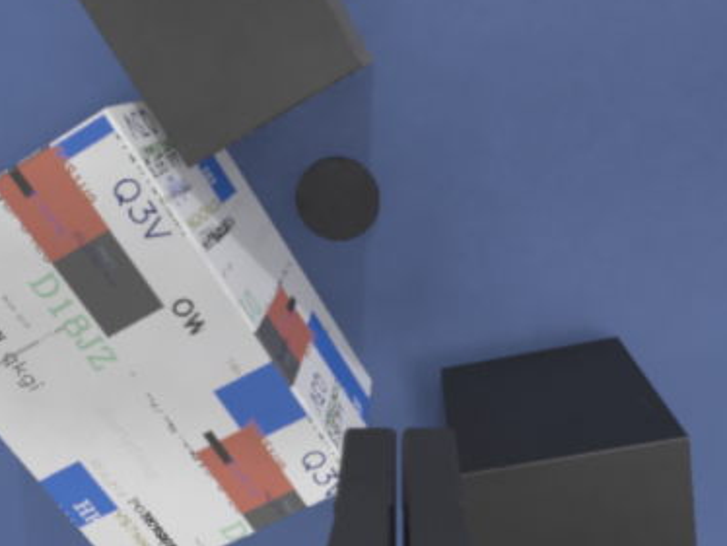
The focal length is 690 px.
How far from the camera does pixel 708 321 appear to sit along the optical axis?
8.48 inches

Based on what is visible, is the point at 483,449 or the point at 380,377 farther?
the point at 380,377

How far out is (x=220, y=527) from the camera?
0.592ft

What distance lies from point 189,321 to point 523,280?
106mm

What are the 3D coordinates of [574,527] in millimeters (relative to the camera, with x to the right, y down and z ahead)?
(54, 65, 170)

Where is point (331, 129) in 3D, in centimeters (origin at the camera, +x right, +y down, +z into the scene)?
(-0.9, -4.2, 20.5)

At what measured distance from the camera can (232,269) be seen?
0.550 feet

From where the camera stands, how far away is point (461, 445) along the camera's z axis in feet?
0.59

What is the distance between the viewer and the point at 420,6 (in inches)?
7.58

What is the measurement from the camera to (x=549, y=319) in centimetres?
21.9

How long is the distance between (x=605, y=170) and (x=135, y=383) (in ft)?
0.47

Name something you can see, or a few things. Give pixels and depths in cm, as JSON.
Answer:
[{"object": "coin", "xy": [337, 199], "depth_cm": 20.9}, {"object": "block", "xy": [578, 508], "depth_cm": 16.9}, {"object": "cube", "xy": [218, 26], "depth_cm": 15.3}, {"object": "box", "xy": [137, 341], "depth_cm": 16.5}]

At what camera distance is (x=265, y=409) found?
168mm

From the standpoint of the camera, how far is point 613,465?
0.539 feet

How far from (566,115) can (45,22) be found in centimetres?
15.0

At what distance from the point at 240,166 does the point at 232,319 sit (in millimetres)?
65
